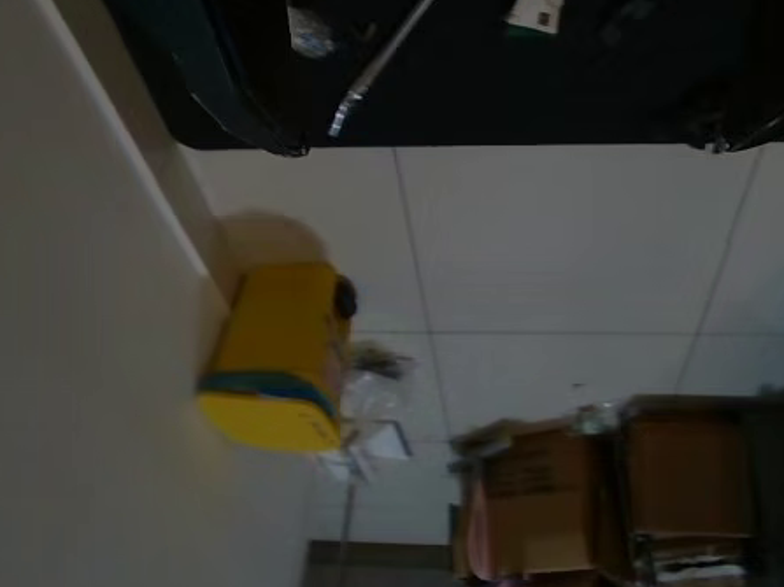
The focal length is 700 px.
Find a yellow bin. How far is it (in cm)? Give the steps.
Pixel: (270, 382)
Edges: (218, 347), (345, 361)
Apparent span = √((345 - 218)² + (361 - 347)²) = 128 px
Physical span ≈ 18.6 cm
Depth = focal length × physical span / apparent span = 700 × 18.6 / 128 = 101.7 cm
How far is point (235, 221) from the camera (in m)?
1.011
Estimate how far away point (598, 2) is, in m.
0.696
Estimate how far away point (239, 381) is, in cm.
95.1
